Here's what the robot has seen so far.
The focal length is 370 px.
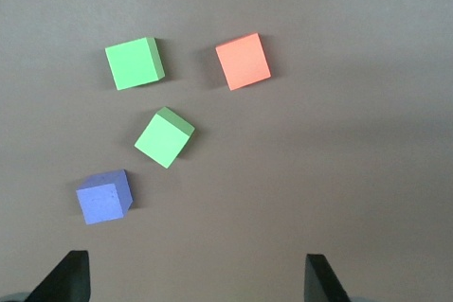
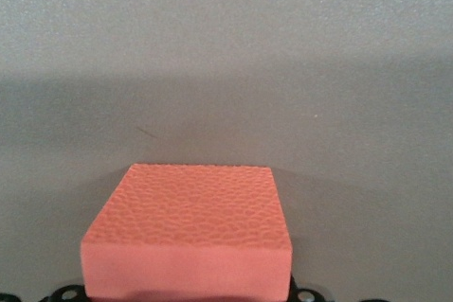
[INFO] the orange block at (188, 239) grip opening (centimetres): 6
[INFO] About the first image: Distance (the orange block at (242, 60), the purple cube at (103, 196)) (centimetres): 29
